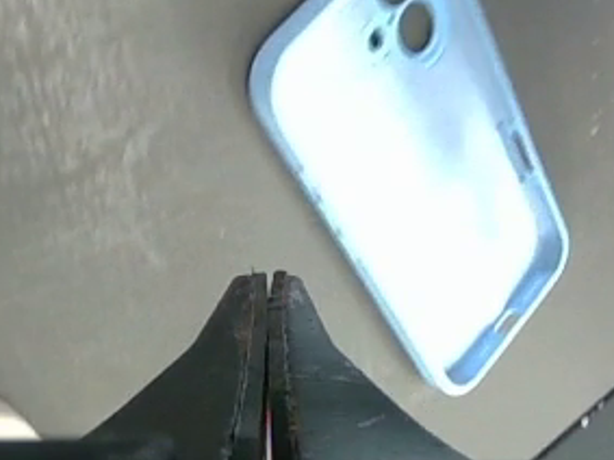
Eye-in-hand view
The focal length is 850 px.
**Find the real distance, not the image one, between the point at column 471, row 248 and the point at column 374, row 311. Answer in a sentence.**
It comes to 4.6 centimetres.

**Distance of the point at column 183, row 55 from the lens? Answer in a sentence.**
That's 20.2 centimetres.

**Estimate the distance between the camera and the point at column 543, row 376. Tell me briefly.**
Looks like 35.8 centimetres.

